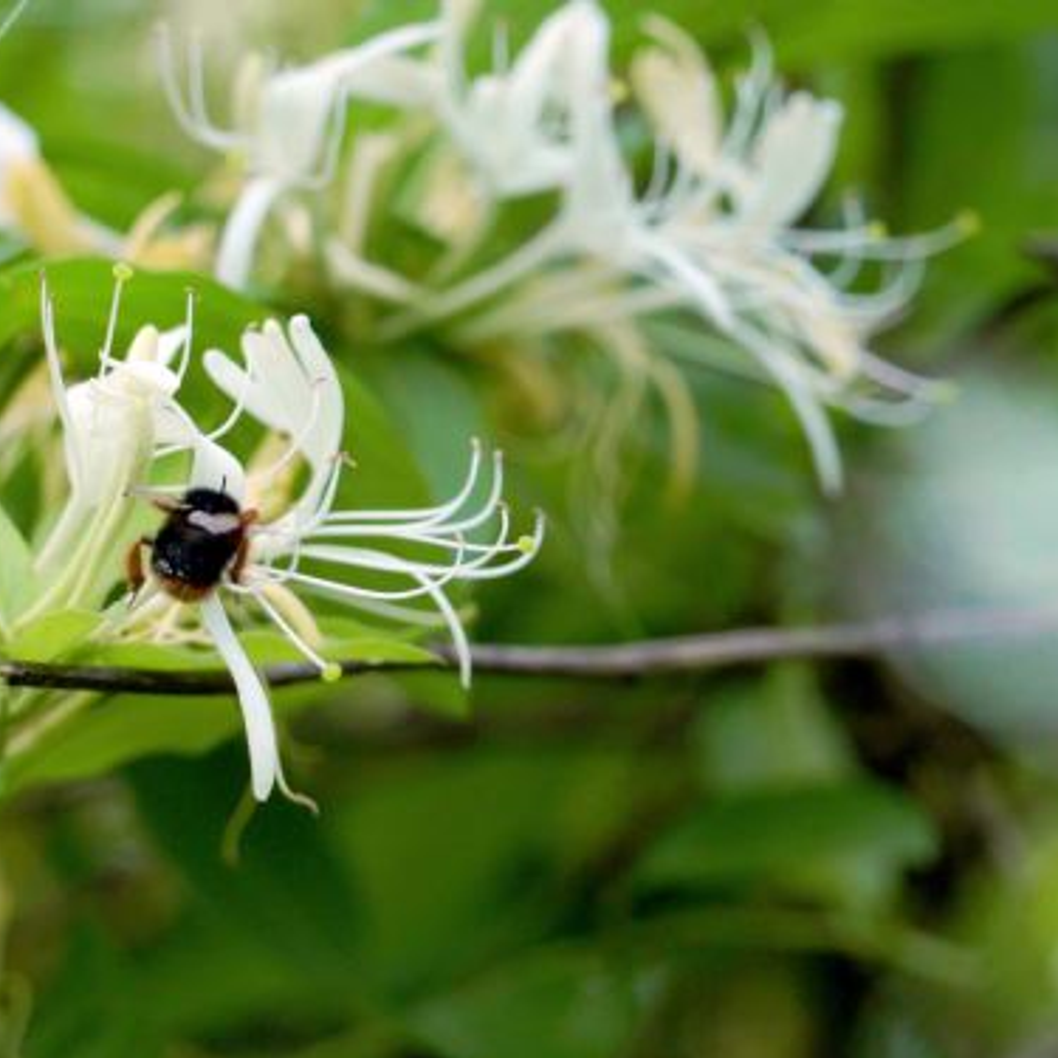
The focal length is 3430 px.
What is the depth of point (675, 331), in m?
0.503
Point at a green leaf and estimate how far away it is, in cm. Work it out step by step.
Position in the image: (794, 844)
Opposite edges: (639, 861), (935, 833)
Span in the image = √((935 − 639)² + (861 − 833)²) = 297 px
True span ≈ 4.5 cm
Distance from the camera = focal length × true span / span in the image = 3430 × 4.5 / 297 = 52.0 cm
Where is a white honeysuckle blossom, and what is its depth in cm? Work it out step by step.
Position in the image: (303, 523)
Opposite edges: (43, 314), (466, 641)
Span in the image = √((466 − 43)² + (641 − 314)²) = 535 px
True span ≈ 5.9 cm
Distance from the camera = focal length × true span / span in the image = 3430 × 5.9 / 535 = 37.8 cm
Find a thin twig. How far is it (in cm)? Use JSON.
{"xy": [593, 658], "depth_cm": 42.4}
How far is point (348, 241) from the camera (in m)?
0.462
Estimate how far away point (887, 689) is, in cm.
57.8
